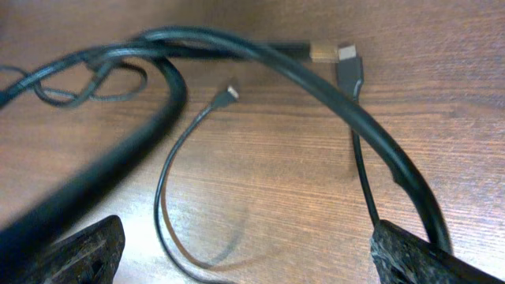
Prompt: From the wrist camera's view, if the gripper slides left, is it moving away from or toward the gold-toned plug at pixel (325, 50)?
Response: away from

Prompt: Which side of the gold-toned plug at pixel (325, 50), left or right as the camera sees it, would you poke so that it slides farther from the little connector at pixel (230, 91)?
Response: left

